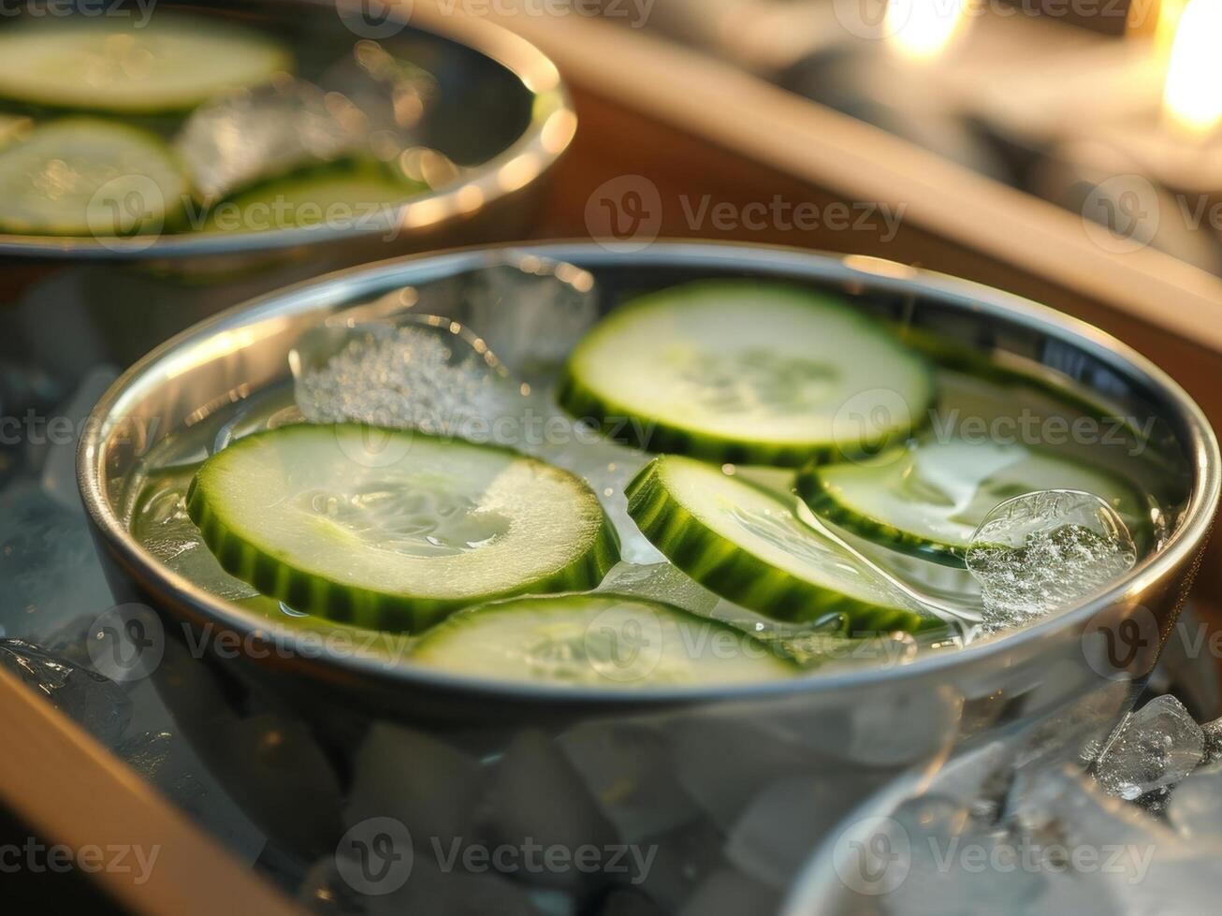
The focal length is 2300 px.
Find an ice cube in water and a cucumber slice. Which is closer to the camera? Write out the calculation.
Ice cube in water: at (403, 376), depth ~ 28.9 cm
Cucumber slice: at (395, 523), depth ~ 25.7 cm
Comparison: 25.7 < 28.9
Answer: cucumber slice
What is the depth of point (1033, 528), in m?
0.261
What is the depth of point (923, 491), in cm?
27.6
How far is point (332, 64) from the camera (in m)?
0.429
